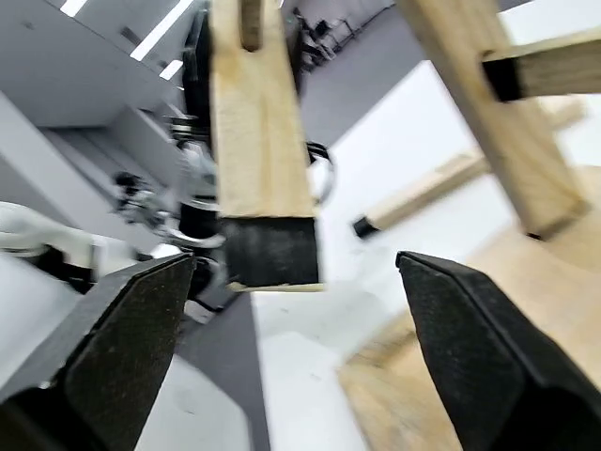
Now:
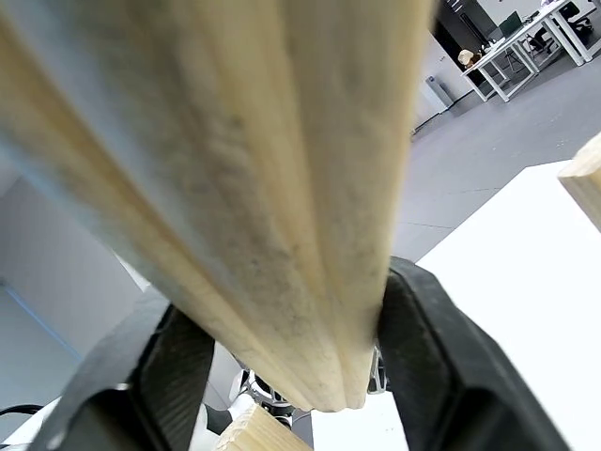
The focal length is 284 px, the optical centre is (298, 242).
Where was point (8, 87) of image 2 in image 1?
out of view
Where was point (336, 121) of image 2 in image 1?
out of view
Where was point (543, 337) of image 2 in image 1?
[451, 155]
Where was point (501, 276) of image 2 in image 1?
[425, 122]
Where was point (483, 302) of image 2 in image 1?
[407, 146]
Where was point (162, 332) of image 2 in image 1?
on the gripper
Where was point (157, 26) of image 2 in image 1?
out of view
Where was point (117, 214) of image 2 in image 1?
out of view
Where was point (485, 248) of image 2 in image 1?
[414, 104]
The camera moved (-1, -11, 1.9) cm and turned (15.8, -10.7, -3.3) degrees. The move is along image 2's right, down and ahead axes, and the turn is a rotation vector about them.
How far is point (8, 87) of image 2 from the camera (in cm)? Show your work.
In image 1: out of view, so can't triangulate
Depth by eye ≈ 3.2 cm
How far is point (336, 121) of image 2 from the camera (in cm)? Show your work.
In image 1: out of view, so can't triangulate
Depth by eye ≈ 3.8 cm
